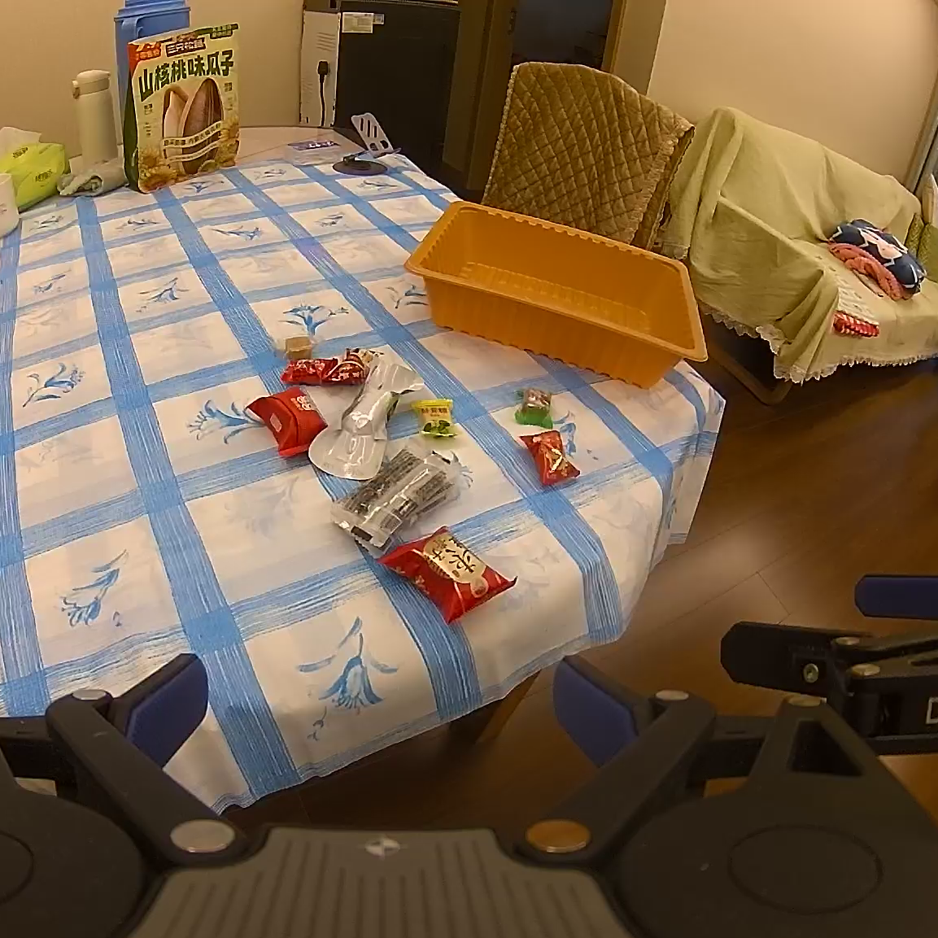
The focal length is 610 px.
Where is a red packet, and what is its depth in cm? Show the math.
Location: (435, 563)
Endpoints: (414, 541), (483, 603)
Size in pixels = √((483 − 414)² + (603 − 541)²) = 93 px
True size ≈ 5.3 cm
Depth = focal length × true size / size in pixels = 610 × 5.3 / 93 = 34.8 cm
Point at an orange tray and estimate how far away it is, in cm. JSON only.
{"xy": [634, 313], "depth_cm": 61.5}
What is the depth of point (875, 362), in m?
1.91
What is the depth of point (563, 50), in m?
2.38
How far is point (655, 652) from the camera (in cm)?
119.9
